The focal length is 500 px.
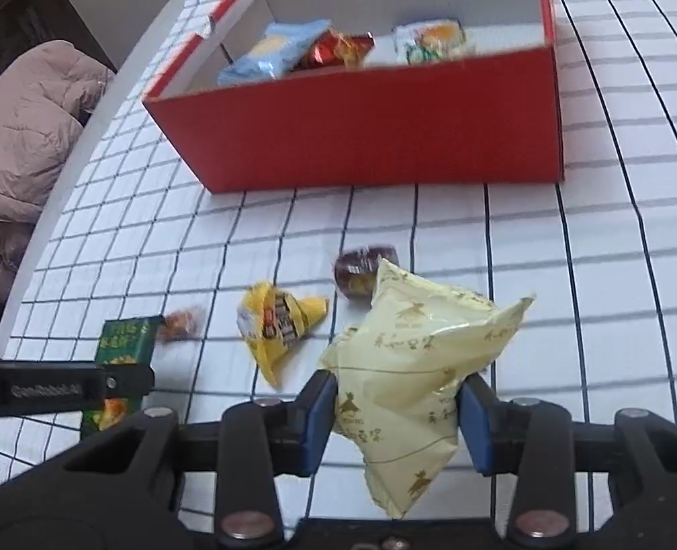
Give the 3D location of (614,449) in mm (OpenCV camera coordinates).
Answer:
(51, 34, 80)

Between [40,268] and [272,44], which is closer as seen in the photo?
[272,44]

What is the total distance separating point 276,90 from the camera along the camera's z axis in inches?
11.33

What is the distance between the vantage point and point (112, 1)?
3.766 feet

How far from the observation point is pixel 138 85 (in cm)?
62.6

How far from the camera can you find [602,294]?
25.3 cm

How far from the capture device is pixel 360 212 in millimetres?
349

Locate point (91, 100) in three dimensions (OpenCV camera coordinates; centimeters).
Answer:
(-62.6, -42.3, 108.5)

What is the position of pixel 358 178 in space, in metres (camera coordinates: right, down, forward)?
(0.014, -0.069, 0.355)

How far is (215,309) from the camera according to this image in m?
0.350

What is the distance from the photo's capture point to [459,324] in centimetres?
13.1

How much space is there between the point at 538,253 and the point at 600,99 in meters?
0.152

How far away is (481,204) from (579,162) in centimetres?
7.6

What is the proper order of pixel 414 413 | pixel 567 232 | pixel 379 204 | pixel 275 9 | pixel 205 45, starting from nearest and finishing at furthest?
pixel 414 413 < pixel 567 232 < pixel 379 204 < pixel 205 45 < pixel 275 9

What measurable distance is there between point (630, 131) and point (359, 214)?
20.6 cm

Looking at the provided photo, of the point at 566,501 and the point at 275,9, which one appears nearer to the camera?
the point at 566,501

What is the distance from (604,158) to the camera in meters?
0.299

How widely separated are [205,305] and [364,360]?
246 mm

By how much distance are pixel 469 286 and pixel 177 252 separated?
0.239m

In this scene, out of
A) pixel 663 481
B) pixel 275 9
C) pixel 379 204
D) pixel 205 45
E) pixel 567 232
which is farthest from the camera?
pixel 275 9

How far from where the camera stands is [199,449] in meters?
0.095

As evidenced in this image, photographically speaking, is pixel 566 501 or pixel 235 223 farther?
pixel 235 223

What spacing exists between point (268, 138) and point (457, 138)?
0.128m
